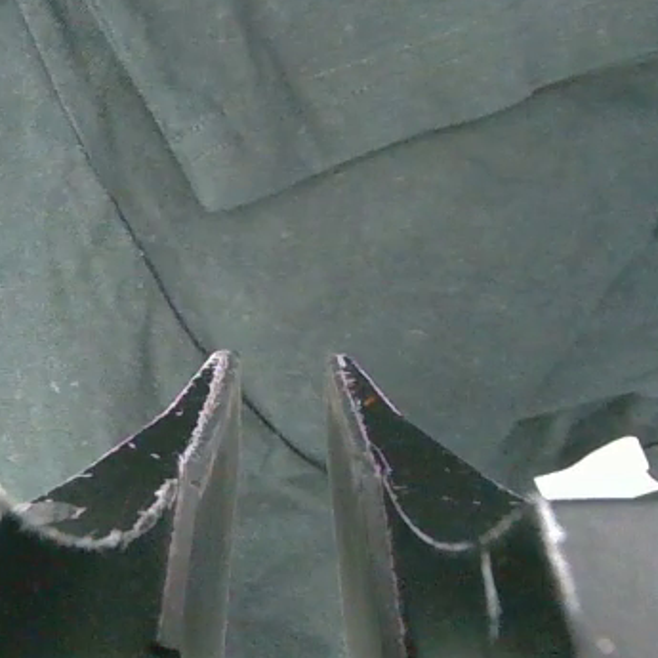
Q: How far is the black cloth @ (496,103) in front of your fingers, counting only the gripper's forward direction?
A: Approximately 7.6 cm.
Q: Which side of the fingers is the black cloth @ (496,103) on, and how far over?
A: 5.6 cm to the right, more or less.
